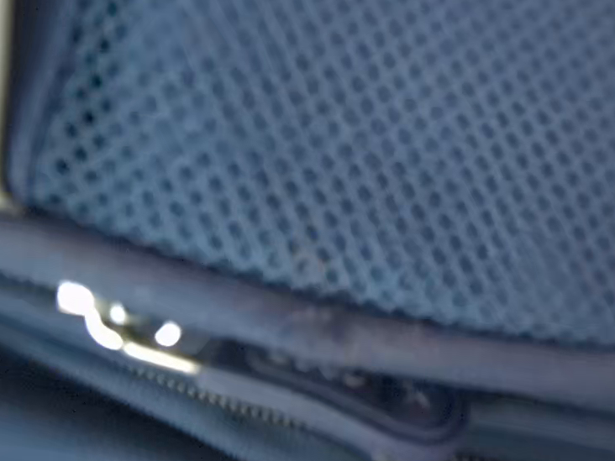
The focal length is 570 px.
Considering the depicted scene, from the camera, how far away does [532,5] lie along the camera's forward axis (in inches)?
1.86

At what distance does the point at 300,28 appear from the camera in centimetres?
5.2

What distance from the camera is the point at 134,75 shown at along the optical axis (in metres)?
0.055

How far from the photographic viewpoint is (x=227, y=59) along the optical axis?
2.10 inches
